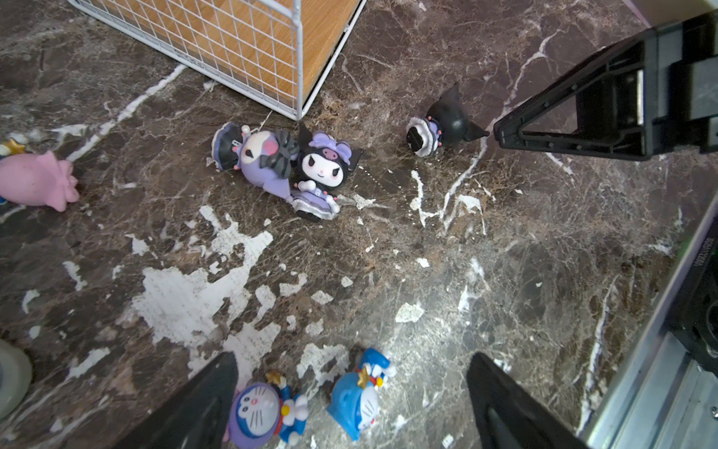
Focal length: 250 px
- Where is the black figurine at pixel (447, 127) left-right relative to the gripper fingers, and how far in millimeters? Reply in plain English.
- Should be 80 mm to the right.
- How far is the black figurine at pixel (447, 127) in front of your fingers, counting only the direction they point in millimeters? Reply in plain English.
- The black figurine at pixel (447, 127) is 156 mm ahead.
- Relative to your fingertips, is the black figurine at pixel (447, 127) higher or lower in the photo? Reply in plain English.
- In the photo, the black figurine at pixel (447, 127) appears higher than the fingertips.
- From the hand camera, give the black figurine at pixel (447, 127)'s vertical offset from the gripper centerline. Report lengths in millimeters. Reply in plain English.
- Jog 61 mm up.
